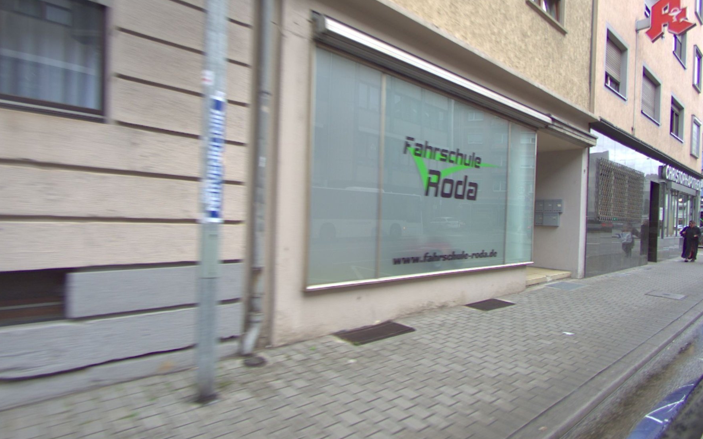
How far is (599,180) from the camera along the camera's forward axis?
10.1 metres

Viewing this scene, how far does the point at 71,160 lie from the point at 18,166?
12.1 inches

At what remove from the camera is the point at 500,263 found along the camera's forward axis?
7.00 metres

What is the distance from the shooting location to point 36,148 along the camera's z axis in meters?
2.69

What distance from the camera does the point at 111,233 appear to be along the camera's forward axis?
301cm

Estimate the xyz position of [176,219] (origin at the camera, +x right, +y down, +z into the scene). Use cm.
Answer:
(-148, 0, 329)

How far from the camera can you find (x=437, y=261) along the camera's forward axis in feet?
19.2

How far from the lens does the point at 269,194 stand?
411 centimetres

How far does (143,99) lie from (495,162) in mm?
5506

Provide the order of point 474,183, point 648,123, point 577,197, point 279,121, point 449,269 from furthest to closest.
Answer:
point 648,123, point 577,197, point 474,183, point 449,269, point 279,121

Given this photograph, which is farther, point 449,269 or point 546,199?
point 546,199

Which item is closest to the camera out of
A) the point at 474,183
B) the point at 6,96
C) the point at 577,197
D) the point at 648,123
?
the point at 6,96

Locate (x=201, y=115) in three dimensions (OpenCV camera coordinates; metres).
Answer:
(-1.32, -0.88, 3.44)

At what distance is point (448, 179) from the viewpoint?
232 inches

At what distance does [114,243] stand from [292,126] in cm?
199

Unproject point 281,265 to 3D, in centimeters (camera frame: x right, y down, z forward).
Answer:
(-73, 46, 403)

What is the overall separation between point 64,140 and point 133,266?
1.04 metres

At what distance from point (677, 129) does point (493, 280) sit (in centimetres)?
1550

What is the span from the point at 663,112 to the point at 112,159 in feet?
57.6

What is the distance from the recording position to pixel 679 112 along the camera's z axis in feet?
57.2

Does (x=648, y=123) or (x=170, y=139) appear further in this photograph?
(x=648, y=123)

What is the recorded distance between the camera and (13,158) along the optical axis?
2623mm
